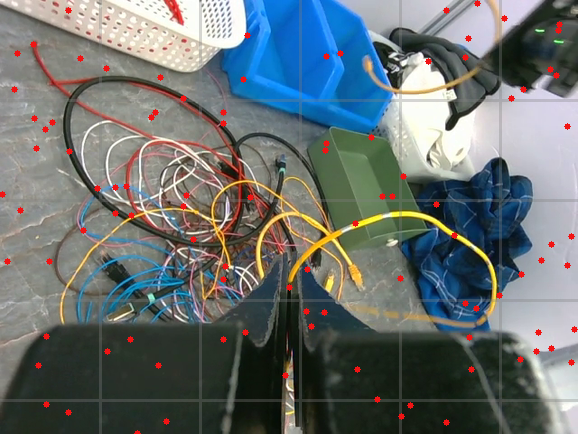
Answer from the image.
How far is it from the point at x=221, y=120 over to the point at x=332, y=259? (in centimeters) 26.1
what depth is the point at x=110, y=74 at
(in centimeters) 41.9
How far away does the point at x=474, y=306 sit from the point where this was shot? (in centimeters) 68.7
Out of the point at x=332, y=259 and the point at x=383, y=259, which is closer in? point at x=332, y=259
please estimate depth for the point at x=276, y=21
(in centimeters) 67.1
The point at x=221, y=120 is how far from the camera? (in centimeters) 50.7
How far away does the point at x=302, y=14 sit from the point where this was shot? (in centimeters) 62.7
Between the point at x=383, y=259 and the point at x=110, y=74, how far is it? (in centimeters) 49.3
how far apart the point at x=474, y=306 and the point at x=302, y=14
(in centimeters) 63.7
